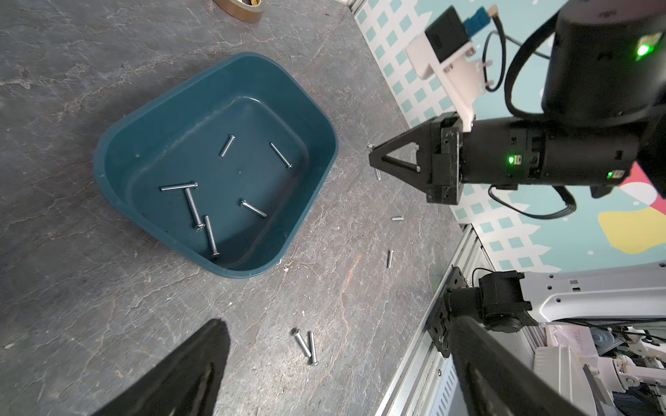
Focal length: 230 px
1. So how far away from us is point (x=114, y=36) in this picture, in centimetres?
around 25.2 centimetres
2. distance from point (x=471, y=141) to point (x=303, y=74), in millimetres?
around 344 millimetres
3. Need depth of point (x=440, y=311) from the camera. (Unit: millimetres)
around 457 millimetres
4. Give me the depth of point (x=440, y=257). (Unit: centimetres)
around 54.4 centimetres
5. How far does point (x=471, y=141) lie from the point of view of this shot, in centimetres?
around 20.6 centimetres
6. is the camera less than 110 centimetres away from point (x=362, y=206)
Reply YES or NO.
YES
